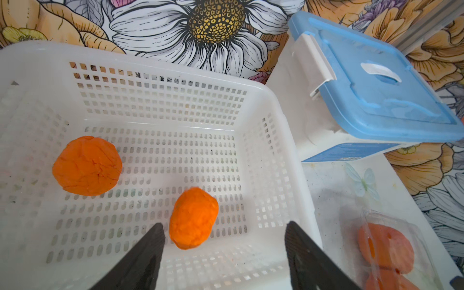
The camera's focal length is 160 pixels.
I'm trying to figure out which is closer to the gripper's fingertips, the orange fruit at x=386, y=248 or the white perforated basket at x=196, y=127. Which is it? The white perforated basket
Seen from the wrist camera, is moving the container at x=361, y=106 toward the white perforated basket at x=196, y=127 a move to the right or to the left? Left
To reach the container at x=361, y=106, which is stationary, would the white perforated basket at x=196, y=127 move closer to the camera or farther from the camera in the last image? Closer
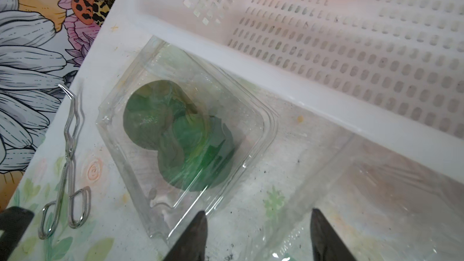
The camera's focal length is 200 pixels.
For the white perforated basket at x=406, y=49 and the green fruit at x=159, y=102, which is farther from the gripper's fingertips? The white perforated basket
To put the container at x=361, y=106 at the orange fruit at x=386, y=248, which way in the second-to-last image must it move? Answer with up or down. Down
